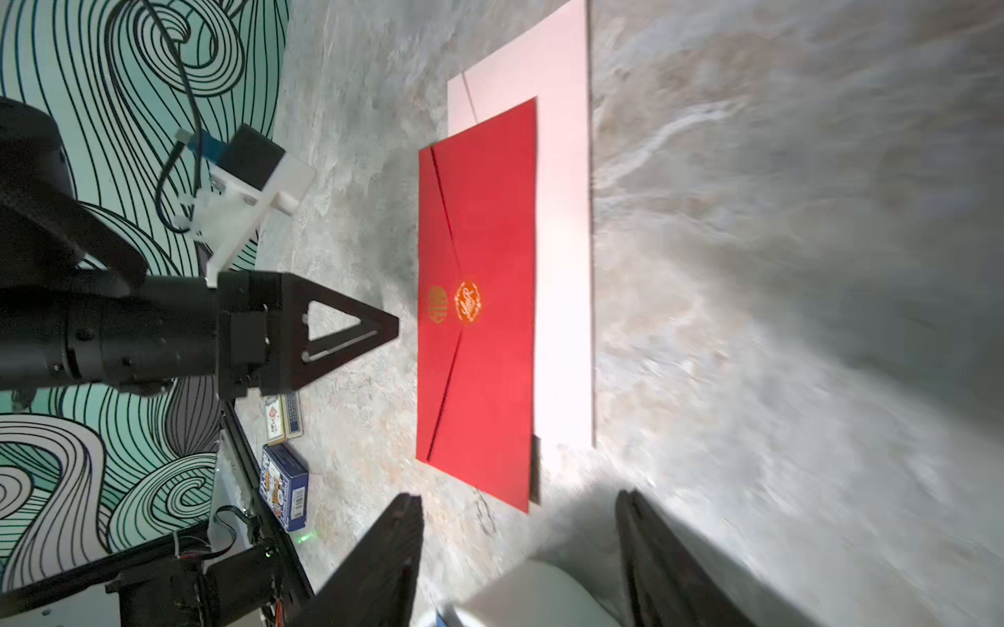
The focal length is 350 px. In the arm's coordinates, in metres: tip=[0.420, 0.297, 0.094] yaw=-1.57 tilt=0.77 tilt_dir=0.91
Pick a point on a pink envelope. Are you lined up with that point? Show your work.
Pink envelope: at (538, 68)
Spot straight below the gripper: (629, 423)
Error right in the picture ≈ -0.056 m
Error up in the picture ≈ 0.177 m
Picture right, in the arm's axes = (cos(yaw), sin(yaw)) = (cos(-1.57), sin(-1.57)) = (0.001, -1.000)
Picture up, in the arm's axes = (-sin(yaw), cos(yaw)) = (1.000, 0.001)
Move = error right * picture right + error up * picture up = -0.056 * (0.001, -1.000) + 0.177 * (1.000, 0.001) = (0.177, 0.056) m
Target = tip + move = (0.420, 0.297) + (0.177, 0.056) = (0.597, 0.353) m
Distance to move = sqrt(0.177^2 + 0.056^2) = 0.186 m
Lined up (within 0.02 m)? 0.186 >= 0.02, so no
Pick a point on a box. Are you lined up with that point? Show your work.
Box: at (284, 479)
Spot straight below the gripper: (629, 423)
Error right in the picture ≈ -0.377 m
Error up in the picture ≈ -0.133 m
Picture right, in the arm's axes = (cos(yaw), sin(yaw)) = (cos(-1.57), sin(-1.57)) = (0.001, -1.000)
Picture up, in the arm's axes = (-sin(yaw), cos(yaw)) = (1.000, 0.001)
Move = error right * picture right + error up * picture up = -0.377 * (0.001, -1.000) + (-0.133) * (1.000, 0.001) = (-0.133, 0.377) m
Target = tip + move = (0.420, 0.297) + (-0.133, 0.377) = (0.287, 0.674) m
Distance to move = sqrt((-0.133)^2 + 0.377^2) = 0.400 m
Lined up (within 0.02 m)? 0.400 >= 0.02, so no
